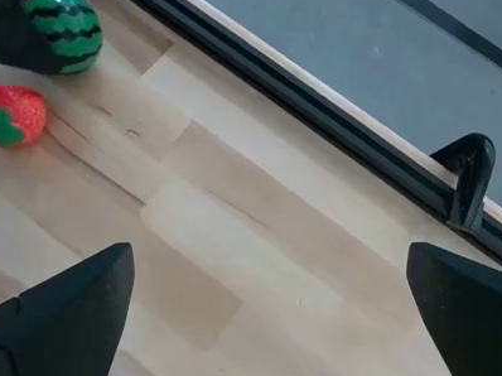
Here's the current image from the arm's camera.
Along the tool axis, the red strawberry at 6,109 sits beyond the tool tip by 17.1 cm.
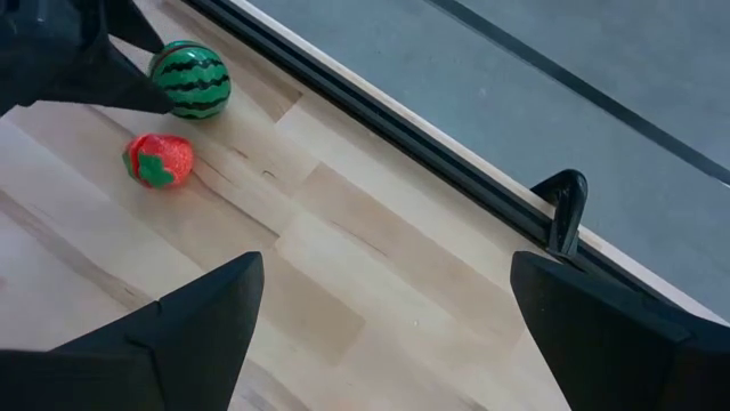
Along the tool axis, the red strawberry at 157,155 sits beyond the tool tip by 17.6 cm.
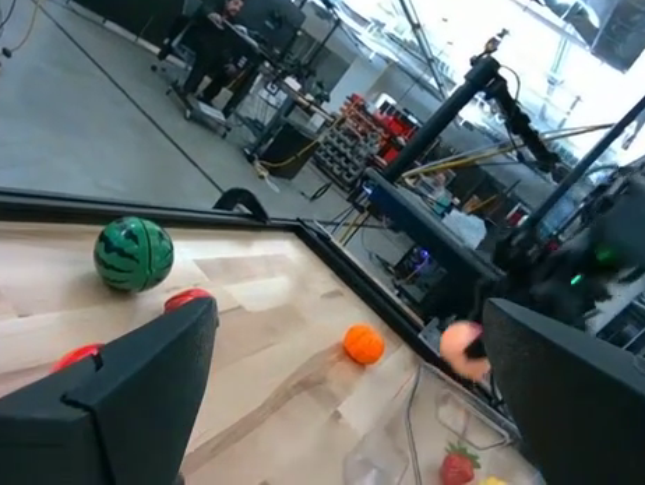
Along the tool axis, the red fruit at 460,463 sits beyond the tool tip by 23.1 cm.
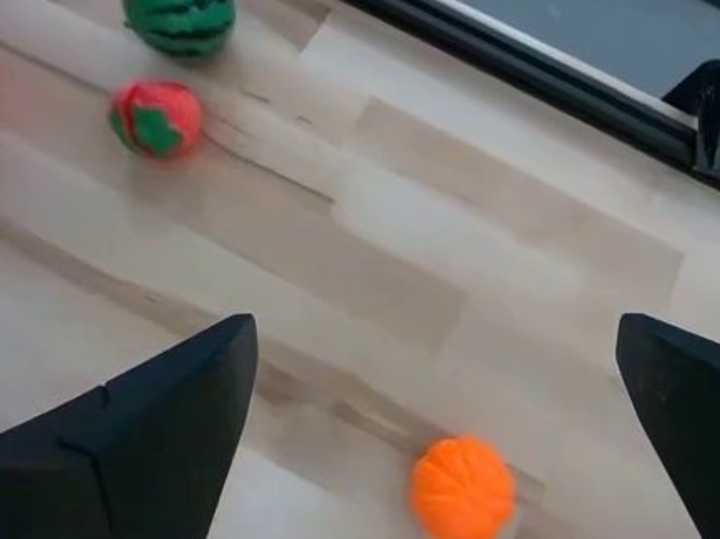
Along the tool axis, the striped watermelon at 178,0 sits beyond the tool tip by 23.0 cm.
